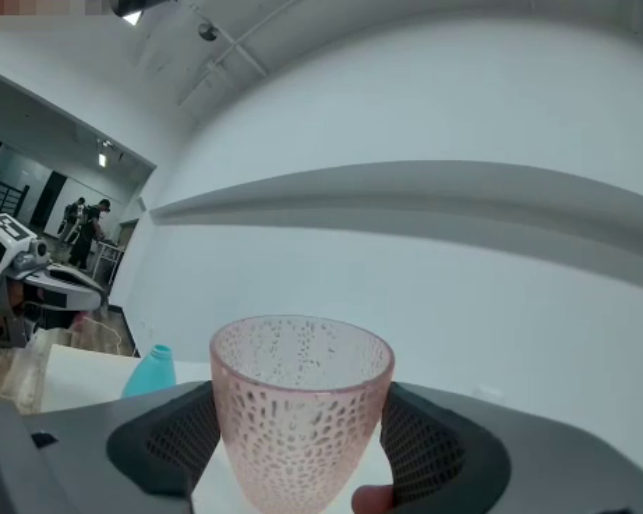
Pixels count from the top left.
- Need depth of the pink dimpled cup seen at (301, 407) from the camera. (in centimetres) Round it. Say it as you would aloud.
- Five centimetres.
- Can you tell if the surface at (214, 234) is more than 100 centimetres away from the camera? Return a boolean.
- True
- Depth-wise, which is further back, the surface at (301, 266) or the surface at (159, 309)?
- The surface at (159, 309).
